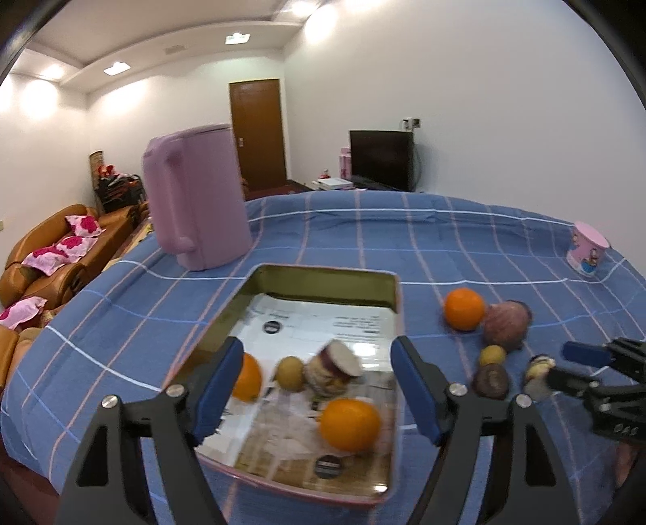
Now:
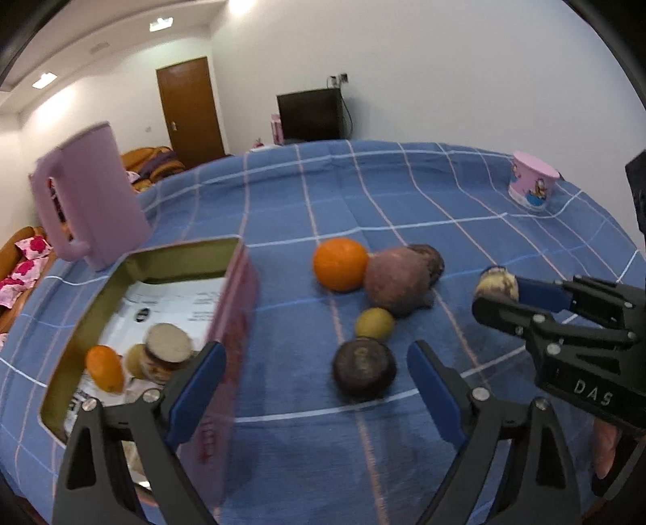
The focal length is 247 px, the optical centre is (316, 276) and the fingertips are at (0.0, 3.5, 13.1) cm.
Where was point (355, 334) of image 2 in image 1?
[479, 365]
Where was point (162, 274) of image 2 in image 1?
[289, 291]
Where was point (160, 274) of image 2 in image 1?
[287, 291]
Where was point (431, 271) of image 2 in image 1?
[525, 321]
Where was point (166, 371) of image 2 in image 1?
[340, 384]
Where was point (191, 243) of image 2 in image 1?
[337, 269]
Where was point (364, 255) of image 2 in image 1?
[484, 304]
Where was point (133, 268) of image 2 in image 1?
[261, 279]
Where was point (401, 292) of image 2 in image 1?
[513, 335]
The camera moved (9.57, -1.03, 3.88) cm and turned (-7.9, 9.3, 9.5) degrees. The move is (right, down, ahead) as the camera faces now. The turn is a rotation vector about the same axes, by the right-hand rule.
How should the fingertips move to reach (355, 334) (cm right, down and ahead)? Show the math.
Same point in image 1: (479, 365)
Lens distortion: too large to triangulate
Depth by eye: about 15.9 cm
Right of the camera: about 2.6 cm
Down from the camera: about 3.9 cm
From the fingertips = (right, down, depth) - fingertips = (2.6, 3.9, 15.9) - (0.0, 3.5, 13.1) = (2.6, 0.4, 2.8) cm
If I closed now, would that point be between the fingertips? no
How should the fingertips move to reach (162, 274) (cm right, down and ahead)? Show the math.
Same point in image 1: (289, 291)
Lens distortion: too large to triangulate
Depth by eye: about 22.9 cm
Right of the camera: about -16.5 cm
Down from the camera: about -0.1 cm
From the fingertips = (right, down, depth) - fingertips = (-16.5, -0.1, 22.9) - (0.0, 3.5, 13.1) = (-16.5, -3.6, 9.8) cm
If I closed now, would that point be between the fingertips? no
